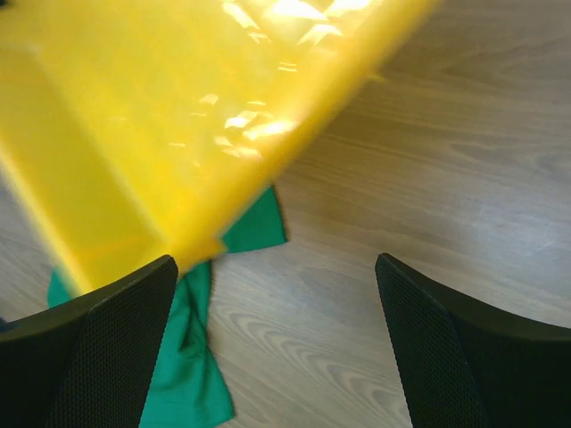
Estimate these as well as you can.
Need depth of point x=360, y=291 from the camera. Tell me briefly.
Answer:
Roughly 11.8 inches.
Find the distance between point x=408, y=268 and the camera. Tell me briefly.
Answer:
Around 4.9 inches.
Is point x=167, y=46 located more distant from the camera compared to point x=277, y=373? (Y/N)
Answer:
N
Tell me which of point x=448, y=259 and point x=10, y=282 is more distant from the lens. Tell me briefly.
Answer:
It would be point x=10, y=282.
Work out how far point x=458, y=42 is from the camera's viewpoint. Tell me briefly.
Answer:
Approximately 11.0 inches.
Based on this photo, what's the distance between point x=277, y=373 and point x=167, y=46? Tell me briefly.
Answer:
Estimated: 11.2 inches.
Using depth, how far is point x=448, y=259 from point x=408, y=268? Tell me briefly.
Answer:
Roughly 6.7 inches.
